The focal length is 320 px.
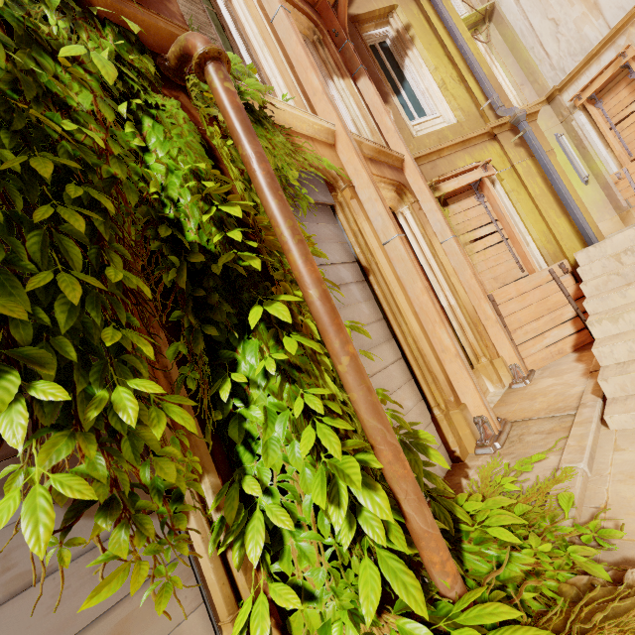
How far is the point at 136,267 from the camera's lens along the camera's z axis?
177 cm

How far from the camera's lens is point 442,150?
634cm

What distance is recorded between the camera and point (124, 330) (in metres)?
1.47

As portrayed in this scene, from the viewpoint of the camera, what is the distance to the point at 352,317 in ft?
12.0

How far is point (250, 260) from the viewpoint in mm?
1865

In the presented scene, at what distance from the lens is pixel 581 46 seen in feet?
28.6

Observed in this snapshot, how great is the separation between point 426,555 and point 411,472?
418mm

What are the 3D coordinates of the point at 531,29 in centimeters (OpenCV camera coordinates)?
(649, -875, 964)

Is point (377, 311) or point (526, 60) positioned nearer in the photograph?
point (377, 311)

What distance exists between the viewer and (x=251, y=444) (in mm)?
1848

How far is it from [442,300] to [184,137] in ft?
16.0

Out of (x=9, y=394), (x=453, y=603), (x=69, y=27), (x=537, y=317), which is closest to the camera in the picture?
(x=9, y=394)

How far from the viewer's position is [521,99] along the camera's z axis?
10.2m

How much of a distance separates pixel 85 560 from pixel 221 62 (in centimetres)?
301

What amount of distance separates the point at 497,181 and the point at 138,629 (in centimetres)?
803

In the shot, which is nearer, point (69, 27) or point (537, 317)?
point (69, 27)

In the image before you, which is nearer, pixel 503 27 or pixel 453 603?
pixel 453 603

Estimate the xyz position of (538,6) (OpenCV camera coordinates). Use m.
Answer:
(6.45, -9.09, 9.27)

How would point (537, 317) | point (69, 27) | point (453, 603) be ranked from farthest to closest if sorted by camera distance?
1. point (537, 317)
2. point (69, 27)
3. point (453, 603)

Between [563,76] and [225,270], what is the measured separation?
12.7 meters

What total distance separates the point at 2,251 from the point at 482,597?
2770 mm

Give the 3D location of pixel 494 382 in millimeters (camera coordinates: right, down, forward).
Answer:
(3042, 1116, 5453)

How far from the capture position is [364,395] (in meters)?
1.82
